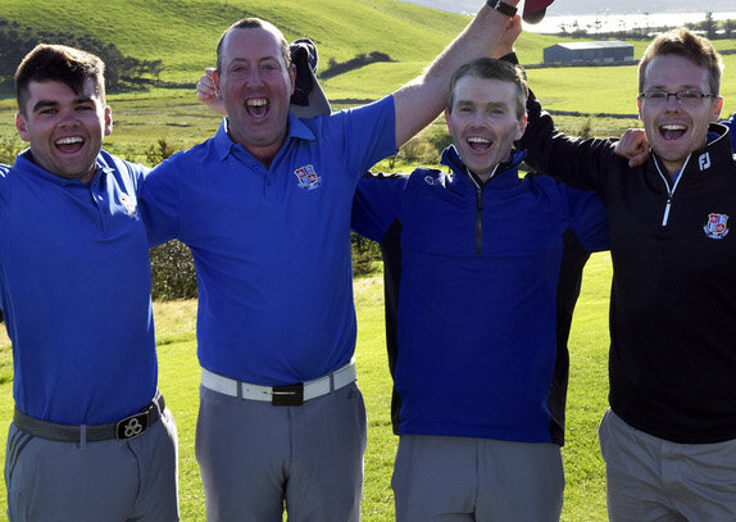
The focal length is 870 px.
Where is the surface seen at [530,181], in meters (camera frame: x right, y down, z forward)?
(0.89, -0.43, 4.68)

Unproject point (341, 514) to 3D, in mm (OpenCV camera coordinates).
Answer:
(-131, 1343, 4764)

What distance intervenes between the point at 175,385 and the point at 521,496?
909 cm

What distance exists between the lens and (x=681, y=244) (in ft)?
14.0

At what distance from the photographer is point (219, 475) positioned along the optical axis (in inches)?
187

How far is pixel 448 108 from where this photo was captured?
4.68 m

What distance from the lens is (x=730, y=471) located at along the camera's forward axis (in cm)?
435

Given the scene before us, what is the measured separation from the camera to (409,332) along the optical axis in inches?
182

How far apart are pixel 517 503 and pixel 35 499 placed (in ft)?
7.68

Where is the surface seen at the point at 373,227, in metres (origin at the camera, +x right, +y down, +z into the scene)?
(0.04, -0.19, 4.81)

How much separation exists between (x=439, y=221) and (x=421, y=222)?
109 mm

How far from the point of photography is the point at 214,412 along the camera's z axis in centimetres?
478

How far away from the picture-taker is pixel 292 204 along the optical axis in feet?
15.4

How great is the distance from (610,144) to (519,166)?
2.14 feet

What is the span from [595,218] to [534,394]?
992mm

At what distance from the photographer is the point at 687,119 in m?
4.32

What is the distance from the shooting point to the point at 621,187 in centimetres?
454

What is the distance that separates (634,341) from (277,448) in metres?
1.93
